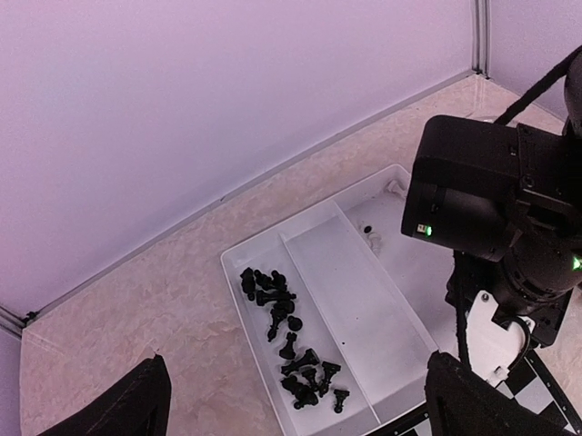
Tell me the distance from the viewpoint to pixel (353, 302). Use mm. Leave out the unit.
345
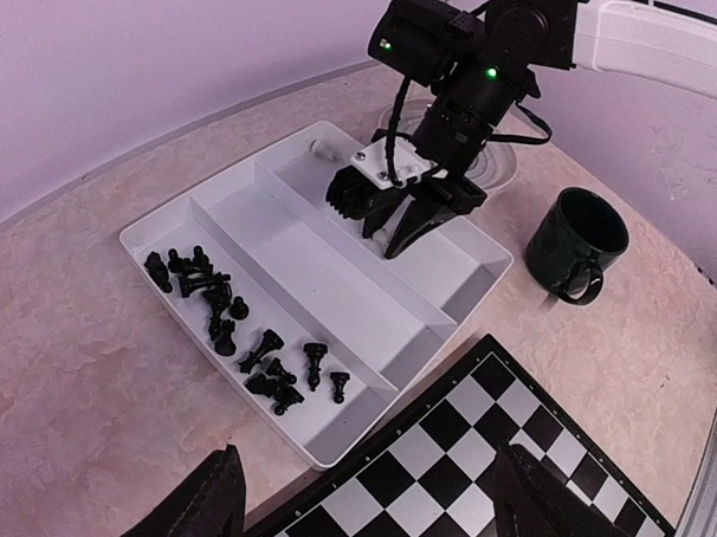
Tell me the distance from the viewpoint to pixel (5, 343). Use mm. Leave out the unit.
281
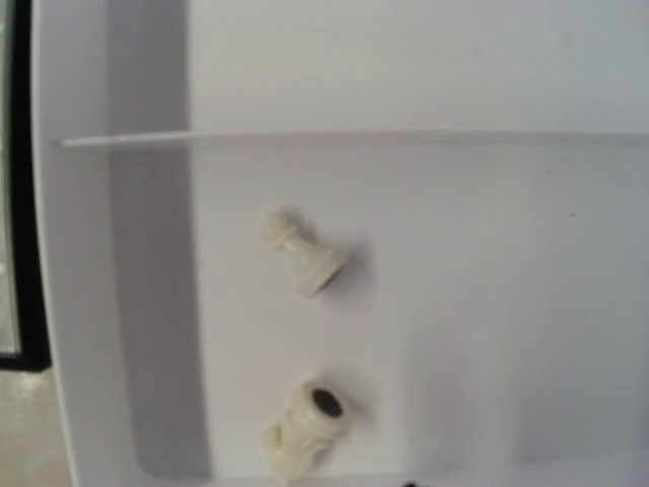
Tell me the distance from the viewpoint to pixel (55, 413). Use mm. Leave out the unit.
148
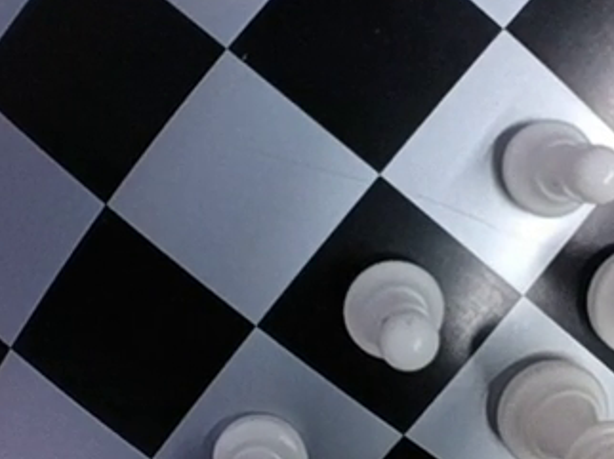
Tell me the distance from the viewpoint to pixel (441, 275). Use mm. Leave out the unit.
108
